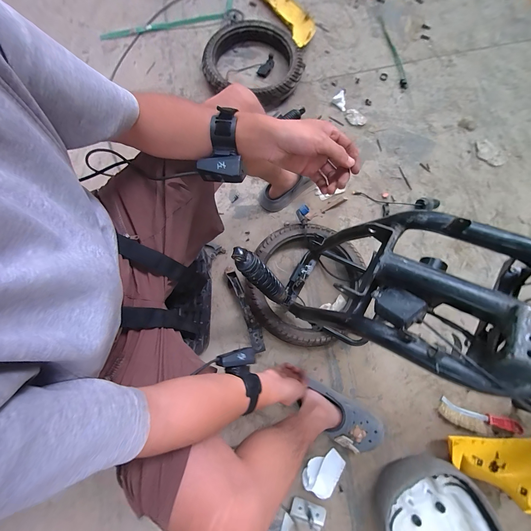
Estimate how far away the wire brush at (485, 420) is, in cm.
69.8
